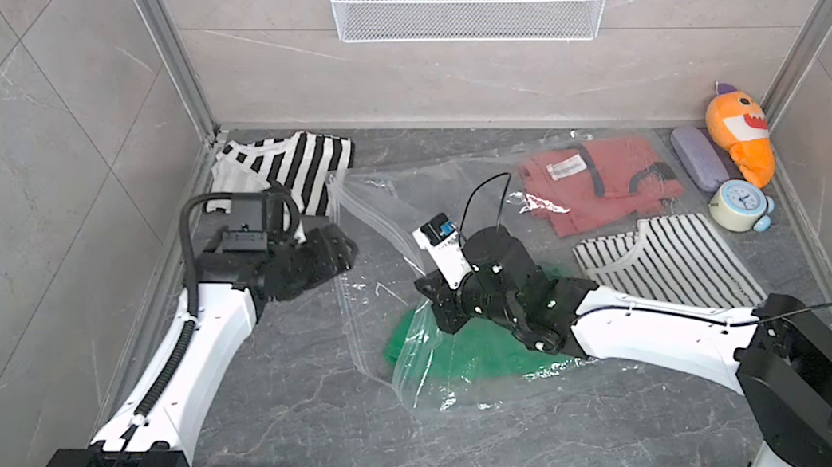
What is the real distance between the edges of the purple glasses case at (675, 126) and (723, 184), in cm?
15.4
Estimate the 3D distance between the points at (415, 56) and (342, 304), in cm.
49.3
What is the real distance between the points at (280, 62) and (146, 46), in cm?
23.5
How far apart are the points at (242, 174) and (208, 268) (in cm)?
58.4
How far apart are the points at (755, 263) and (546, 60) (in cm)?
53.0
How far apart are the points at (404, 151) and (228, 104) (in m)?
0.40
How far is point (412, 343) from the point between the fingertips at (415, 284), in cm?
8.4
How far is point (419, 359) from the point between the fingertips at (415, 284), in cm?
10.3
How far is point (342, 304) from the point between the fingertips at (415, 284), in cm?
19.3
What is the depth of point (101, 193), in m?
0.91
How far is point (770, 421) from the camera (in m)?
0.47
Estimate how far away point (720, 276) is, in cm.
99.5
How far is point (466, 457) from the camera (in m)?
0.82
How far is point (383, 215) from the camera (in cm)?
89.0
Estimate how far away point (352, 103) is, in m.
1.23
